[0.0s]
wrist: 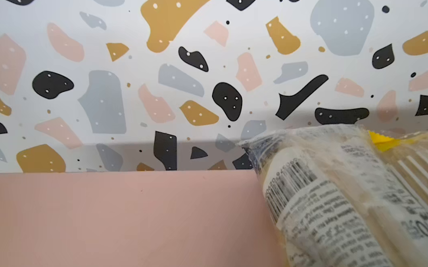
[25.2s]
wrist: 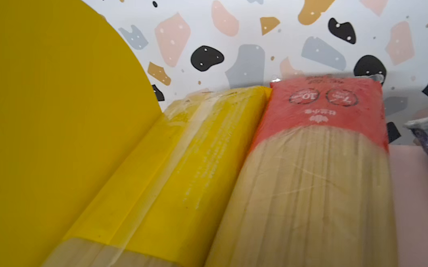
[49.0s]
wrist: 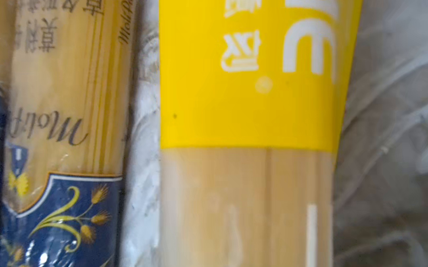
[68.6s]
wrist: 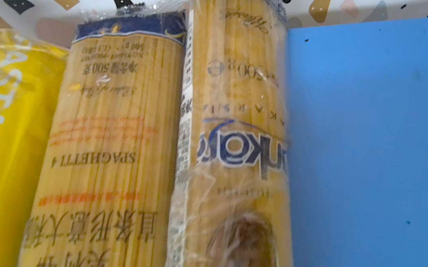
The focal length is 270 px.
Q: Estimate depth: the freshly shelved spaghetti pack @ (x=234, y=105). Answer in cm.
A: 14.5
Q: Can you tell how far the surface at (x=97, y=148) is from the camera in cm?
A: 15.6
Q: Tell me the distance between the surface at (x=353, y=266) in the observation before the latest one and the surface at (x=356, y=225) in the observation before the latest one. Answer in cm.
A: 1.4
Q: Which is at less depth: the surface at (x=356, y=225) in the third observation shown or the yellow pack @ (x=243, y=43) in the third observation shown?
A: yellow pack @ (x=243, y=43) in the third observation shown
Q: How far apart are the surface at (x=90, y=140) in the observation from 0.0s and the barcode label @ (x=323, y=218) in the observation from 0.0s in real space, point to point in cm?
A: 28.7
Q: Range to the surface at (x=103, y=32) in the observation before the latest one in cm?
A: 14.0
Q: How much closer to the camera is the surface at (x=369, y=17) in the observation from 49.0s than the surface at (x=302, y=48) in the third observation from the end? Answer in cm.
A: 17.5
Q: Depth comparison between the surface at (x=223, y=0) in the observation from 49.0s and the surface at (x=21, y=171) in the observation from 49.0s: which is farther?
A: surface at (x=21, y=171) in the observation from 49.0s
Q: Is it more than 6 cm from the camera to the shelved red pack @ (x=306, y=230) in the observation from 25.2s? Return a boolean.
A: True
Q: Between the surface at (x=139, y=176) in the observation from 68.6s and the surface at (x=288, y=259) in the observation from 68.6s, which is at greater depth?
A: surface at (x=139, y=176) in the observation from 68.6s
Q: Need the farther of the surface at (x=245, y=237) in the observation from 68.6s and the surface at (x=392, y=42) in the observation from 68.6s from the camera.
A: surface at (x=392, y=42) in the observation from 68.6s
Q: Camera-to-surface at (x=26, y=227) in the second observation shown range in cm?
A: 13.3
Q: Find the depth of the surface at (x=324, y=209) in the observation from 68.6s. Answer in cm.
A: 14.7
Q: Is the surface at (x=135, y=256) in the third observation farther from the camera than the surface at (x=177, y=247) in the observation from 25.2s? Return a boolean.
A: True
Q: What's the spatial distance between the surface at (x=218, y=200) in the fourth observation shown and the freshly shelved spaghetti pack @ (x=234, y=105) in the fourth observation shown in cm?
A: 4.8
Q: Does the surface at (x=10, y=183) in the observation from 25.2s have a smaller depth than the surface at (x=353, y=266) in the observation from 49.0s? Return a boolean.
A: False
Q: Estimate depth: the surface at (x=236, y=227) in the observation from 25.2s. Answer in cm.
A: 12.1
